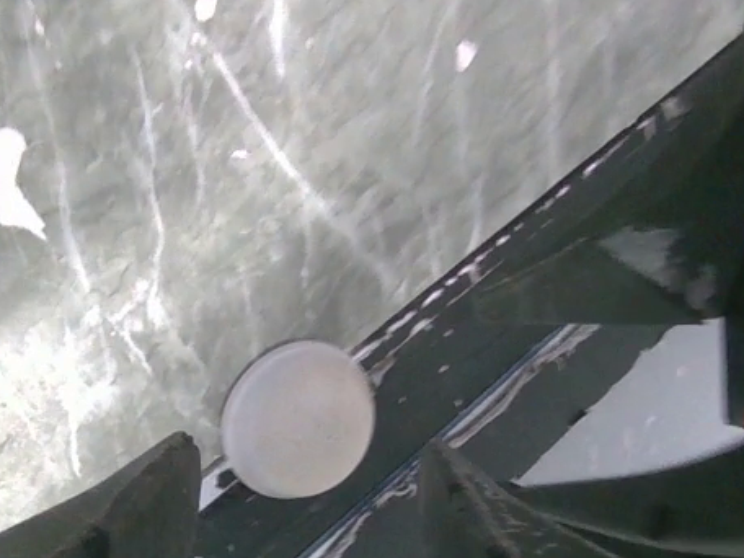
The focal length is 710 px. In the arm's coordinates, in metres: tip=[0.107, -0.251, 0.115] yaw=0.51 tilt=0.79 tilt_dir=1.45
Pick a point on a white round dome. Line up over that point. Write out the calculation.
White round dome: pixel (301, 402)
Going straight down, the gripper lands at: (150, 333)
Gap right in the image ≈ 0.053 m
Gap up in the image ≈ -0.031 m
Image right, in the arm's axes = (cos(yaw), sin(yaw)) = (cos(0.51), sin(0.51)) = (0.873, 0.488)
Image up, in the arm's axes = (-sin(yaw), cos(yaw)) = (-0.488, 0.873)
Move = gap right * image right + gap up * image up = 0.053 * (0.873, 0.488) + (-0.031) * (-0.488, 0.873) = (0.061, -0.001) m
New position = tip + move = (0.107, -0.251) + (0.061, -0.001) = (0.168, -0.252) m
Distance to move = sqrt(0.061^2 + (-0.001)^2) = 0.061 m
Lined up to begin with (within 0.02 m)? 0.061 >= 0.02, so no
